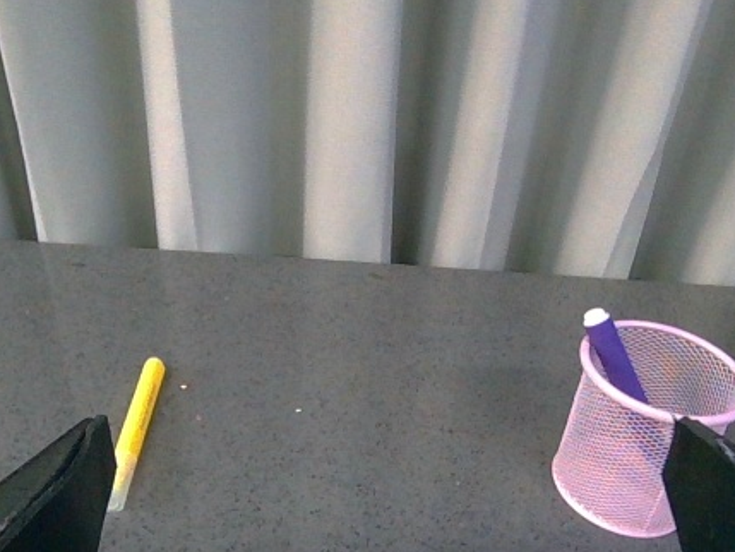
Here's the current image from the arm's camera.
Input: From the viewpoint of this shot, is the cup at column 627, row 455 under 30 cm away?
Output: no
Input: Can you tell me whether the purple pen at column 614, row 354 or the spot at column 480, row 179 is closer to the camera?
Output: the purple pen at column 614, row 354
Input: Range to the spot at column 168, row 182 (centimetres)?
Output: approximately 63.4 cm
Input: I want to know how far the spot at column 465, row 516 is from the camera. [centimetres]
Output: approximately 40.5 cm
